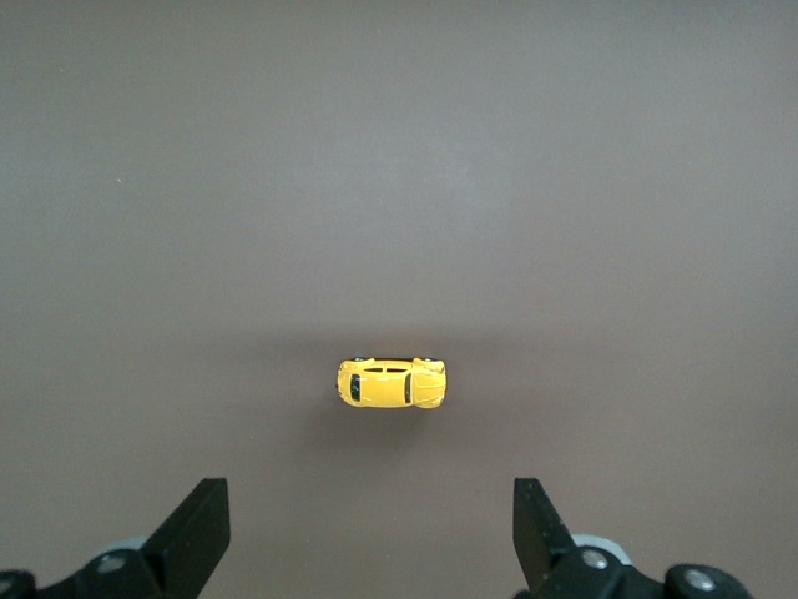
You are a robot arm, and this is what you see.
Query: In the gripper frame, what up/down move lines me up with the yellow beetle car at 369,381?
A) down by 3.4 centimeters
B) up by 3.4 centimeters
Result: A)
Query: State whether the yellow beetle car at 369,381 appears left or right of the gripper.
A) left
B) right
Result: A)
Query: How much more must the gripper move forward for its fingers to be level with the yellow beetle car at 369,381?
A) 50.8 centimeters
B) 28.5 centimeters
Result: B)
